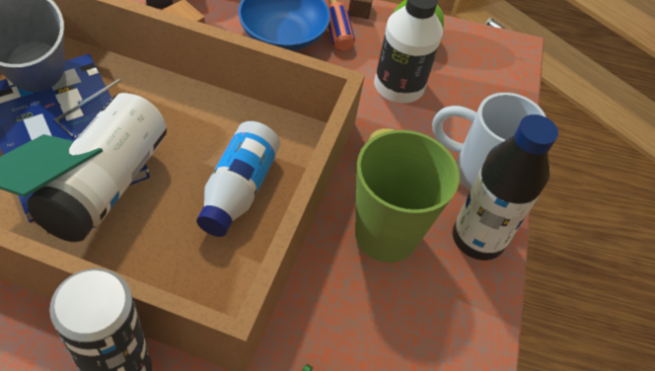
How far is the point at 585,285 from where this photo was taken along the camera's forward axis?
151.4cm

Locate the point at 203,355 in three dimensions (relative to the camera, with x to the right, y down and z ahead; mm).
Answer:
(-102, 141, 554)

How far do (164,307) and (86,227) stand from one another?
109 millimetres

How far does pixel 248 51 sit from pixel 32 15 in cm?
21.8

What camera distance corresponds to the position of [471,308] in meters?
0.62

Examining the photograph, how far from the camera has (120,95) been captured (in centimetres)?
62.4

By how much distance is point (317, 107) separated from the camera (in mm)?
709

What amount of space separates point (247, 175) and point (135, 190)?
4.58 inches

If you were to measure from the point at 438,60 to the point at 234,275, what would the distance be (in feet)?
1.21

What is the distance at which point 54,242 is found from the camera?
60.7 centimetres

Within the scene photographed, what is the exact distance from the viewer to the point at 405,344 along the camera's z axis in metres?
0.59

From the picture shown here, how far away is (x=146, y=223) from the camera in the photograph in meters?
0.63

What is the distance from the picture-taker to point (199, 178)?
26.16 inches

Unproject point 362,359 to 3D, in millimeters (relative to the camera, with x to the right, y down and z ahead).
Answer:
(30, 148, 578)
